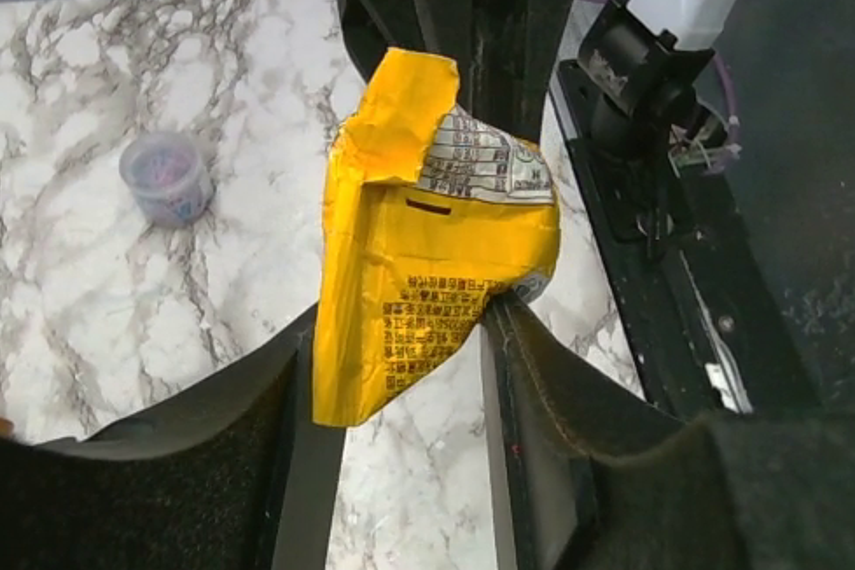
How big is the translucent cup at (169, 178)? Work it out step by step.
True span ≈ 7.4 cm
Endpoints: (144, 135), (193, 218)
Apparent span = √((193 − 144)² + (218 − 135)²) = 96 px
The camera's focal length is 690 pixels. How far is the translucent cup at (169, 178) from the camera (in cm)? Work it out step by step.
Distance = focal length × true span / apparent span = 690 × 7.4 / 96 = 53.2 cm
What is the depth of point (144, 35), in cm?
65.8
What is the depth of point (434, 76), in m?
0.116
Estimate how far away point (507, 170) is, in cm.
12.6
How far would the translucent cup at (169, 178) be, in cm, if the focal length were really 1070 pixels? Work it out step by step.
Distance = focal length × true span / apparent span = 1070 × 7.4 / 96 = 82.5 cm
